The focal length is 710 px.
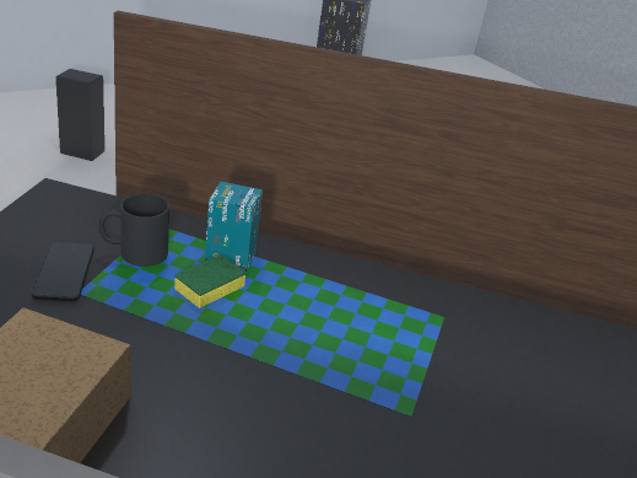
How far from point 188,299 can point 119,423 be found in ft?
0.867

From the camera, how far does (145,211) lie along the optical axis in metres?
1.180

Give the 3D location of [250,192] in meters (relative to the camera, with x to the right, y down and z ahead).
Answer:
(-0.111, -0.076, 1.155)

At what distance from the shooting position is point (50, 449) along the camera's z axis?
28.59 inches

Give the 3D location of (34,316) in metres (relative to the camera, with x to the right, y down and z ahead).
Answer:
(-0.361, 0.099, 0.875)

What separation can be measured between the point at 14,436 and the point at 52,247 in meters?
0.487

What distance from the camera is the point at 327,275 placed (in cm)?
120.4

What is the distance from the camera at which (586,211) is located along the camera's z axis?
145.9 centimetres

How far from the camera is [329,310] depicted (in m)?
1.124

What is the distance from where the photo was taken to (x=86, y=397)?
0.777m

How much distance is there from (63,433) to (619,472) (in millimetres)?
679

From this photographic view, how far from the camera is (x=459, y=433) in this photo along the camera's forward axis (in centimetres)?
94.7

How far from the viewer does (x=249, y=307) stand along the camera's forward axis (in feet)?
3.607

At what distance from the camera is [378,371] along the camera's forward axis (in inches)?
40.21

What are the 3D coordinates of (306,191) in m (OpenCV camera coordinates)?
(-0.028, -0.107, 1.585)
